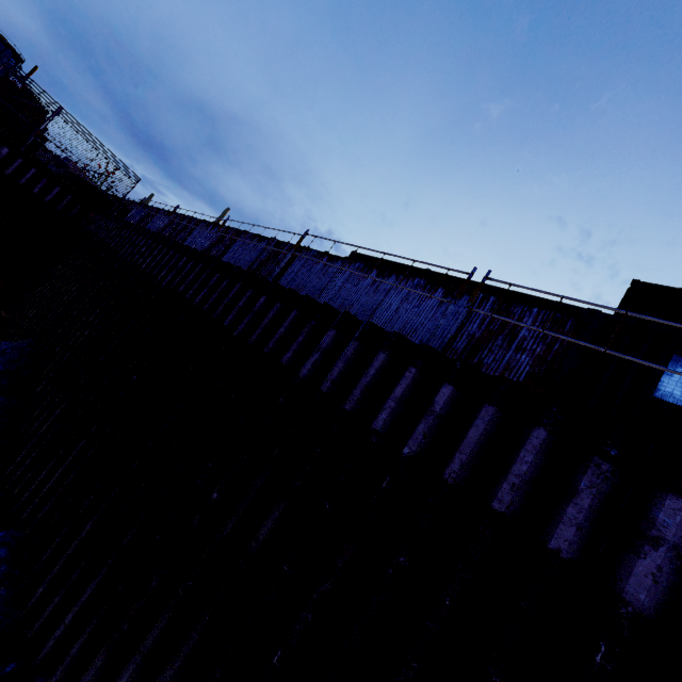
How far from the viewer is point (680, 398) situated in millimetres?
4828

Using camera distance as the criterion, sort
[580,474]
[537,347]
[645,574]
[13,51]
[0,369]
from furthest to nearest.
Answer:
[13,51]
[0,369]
[537,347]
[580,474]
[645,574]

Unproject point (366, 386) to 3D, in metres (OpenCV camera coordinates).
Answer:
(0.33, 0.59, 4.46)

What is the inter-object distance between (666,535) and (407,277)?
6593mm

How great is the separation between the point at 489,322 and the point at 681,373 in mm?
3612

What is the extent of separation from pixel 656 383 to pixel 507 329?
7.37ft

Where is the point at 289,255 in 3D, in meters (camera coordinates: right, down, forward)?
(-1.08, -1.79, 7.12)

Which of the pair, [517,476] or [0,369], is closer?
[517,476]

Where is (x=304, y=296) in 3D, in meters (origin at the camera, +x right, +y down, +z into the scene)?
(-0.64, -0.77, 5.95)

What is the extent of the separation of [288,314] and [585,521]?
487cm

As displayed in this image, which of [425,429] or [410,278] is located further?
[410,278]

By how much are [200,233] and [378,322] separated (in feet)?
37.7

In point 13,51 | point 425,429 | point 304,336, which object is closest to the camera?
point 425,429

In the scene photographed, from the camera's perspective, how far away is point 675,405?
4805mm

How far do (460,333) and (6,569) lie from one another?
9.31m

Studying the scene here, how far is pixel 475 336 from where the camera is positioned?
675 cm

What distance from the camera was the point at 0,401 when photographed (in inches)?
366

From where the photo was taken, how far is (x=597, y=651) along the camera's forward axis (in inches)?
95.9

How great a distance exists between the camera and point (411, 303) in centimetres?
791

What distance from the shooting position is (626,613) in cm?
246

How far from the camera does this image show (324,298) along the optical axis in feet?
30.9

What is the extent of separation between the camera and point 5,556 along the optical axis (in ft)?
20.0

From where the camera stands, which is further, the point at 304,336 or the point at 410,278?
the point at 410,278
